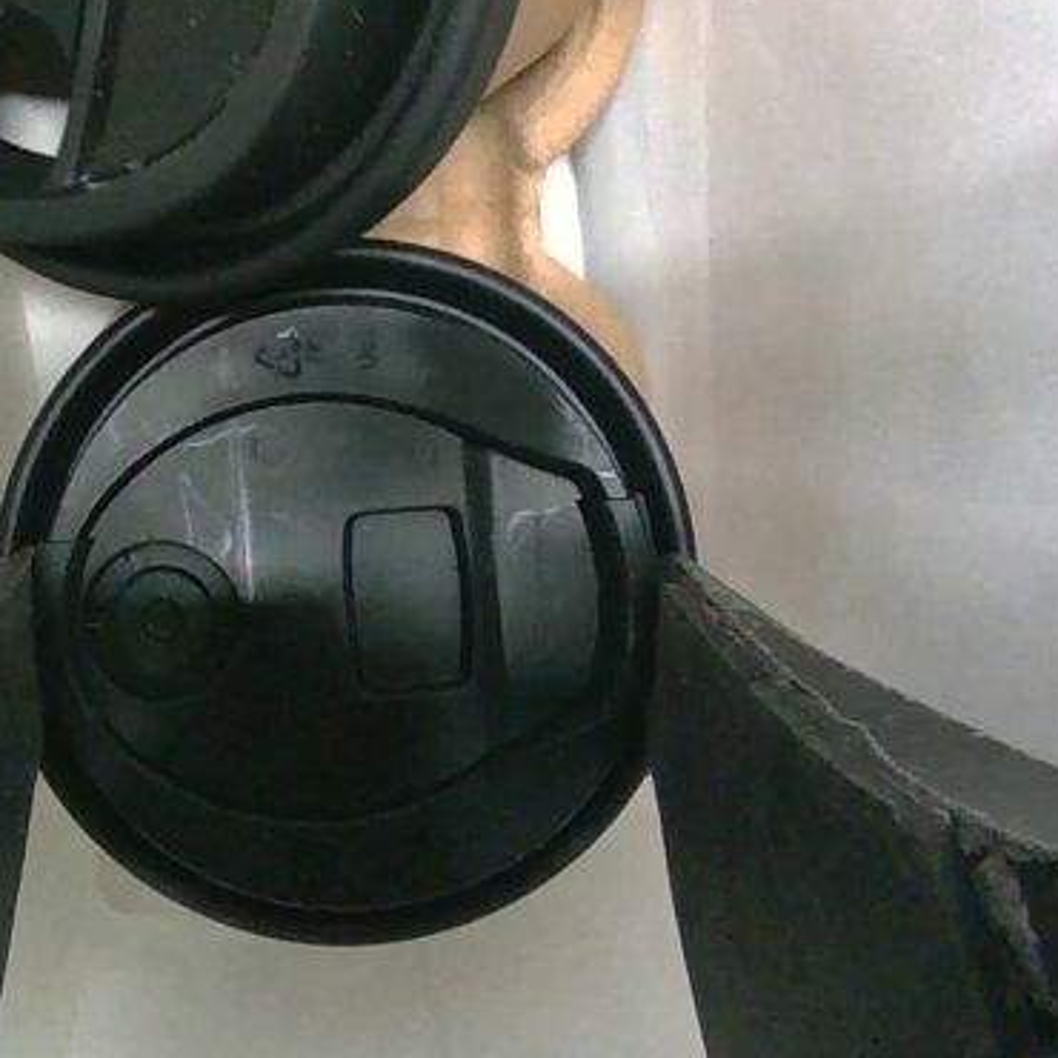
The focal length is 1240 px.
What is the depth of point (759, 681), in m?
0.105
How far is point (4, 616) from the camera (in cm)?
12.4
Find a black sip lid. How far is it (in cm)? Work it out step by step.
Pixel: (344, 498)
Edges: (290, 286), (428, 929)
Size in the image = sqrt((428 - 290)**2 + (929 - 286)**2) = 658 px
Real size ~ 7.7 cm
Distance = focal length * real size / size in the image = 1240 * 7.7 / 658 = 14.5 cm
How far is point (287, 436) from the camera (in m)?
0.140
